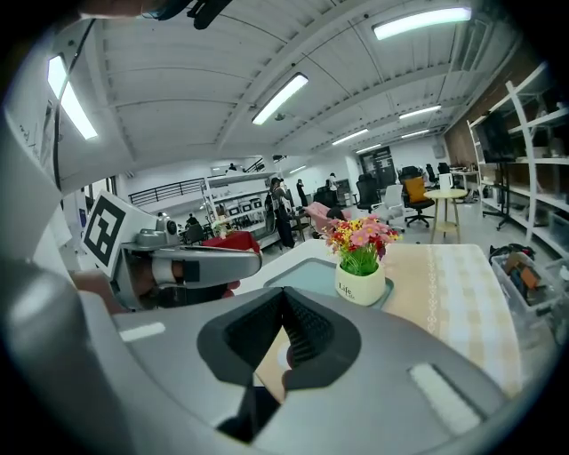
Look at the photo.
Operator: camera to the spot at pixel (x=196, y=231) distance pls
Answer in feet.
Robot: 8.8
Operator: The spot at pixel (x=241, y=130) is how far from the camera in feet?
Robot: 7.8
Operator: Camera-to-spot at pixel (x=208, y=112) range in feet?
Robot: 5.3
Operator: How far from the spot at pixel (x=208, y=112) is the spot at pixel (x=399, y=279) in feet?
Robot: 9.1
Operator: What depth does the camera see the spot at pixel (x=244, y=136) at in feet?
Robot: 8.7
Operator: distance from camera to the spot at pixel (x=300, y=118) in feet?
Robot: 7.4
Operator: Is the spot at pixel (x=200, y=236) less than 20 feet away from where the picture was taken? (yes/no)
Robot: yes
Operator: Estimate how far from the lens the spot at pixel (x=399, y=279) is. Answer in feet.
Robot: 0.9
